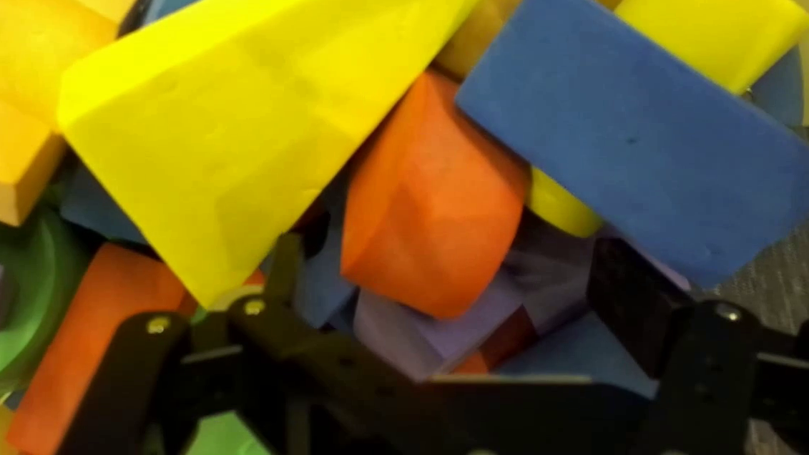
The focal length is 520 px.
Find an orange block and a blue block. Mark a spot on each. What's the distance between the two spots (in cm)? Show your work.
Orange block: at (433, 205), depth ≈ 13.2 cm
Blue block: at (637, 126), depth ≈ 11.9 cm
Offset in the image plane ≈ 4.7 cm
Depth offset = 13.2 − 11.9 = 1.3 cm
Total distance = √(offset in the image plane² + depth offset²) = √(4.7² + 1.3²) = 4.9 cm
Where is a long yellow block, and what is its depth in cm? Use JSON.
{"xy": [237, 119], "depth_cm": 12.6}
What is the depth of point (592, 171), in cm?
12.4
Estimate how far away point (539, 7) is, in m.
0.118
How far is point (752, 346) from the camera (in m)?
0.102
